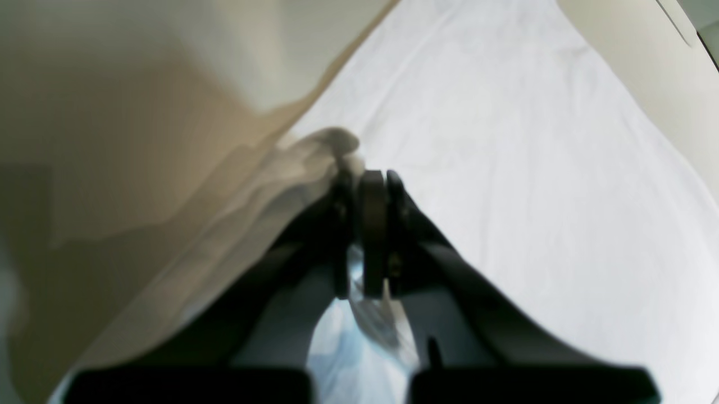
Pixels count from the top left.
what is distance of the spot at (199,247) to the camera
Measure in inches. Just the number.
5.4
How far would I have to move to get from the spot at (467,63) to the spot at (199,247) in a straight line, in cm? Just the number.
20.1
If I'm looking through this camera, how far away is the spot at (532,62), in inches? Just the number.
9.2
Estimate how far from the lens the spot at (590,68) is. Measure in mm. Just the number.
259
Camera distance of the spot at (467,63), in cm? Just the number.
21.1
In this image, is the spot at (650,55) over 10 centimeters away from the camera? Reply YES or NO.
YES
